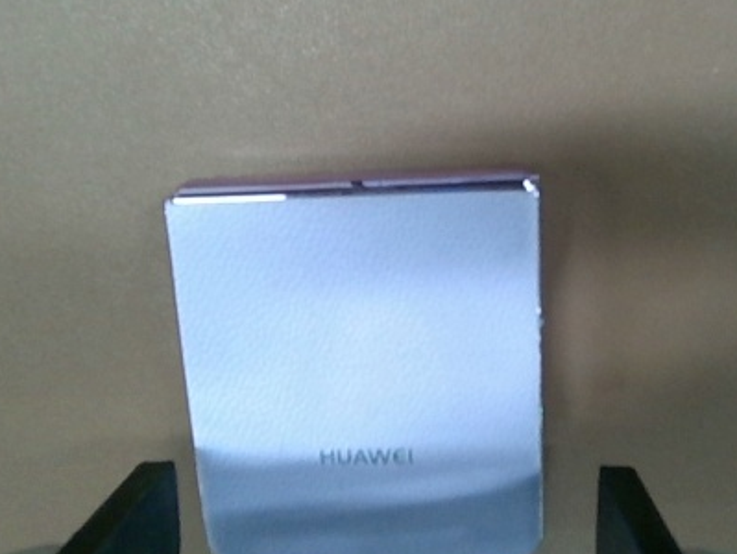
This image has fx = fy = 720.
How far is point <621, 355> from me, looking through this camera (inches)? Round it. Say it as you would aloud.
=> six inches
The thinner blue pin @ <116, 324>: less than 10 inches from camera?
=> can't see any thinner blue pin
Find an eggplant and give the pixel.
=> eggplant not found
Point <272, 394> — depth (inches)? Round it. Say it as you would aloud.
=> six inches
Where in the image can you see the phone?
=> <361, 368>
